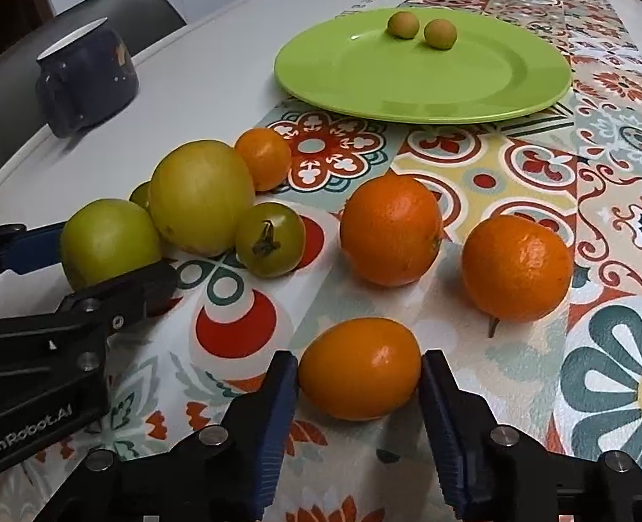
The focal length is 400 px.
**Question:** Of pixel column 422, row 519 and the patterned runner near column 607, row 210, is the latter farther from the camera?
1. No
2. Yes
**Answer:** 2

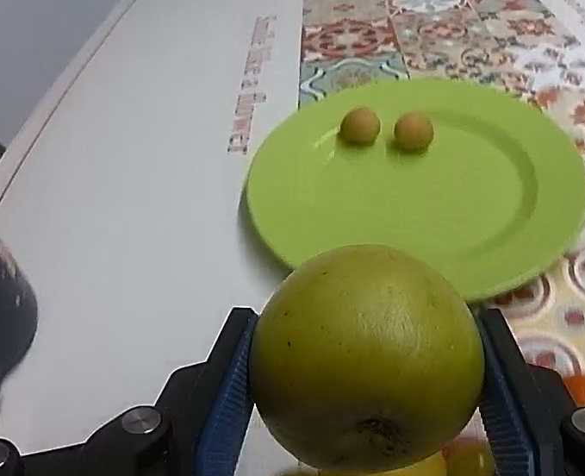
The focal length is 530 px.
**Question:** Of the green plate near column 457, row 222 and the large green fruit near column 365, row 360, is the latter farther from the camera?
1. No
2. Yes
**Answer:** 1

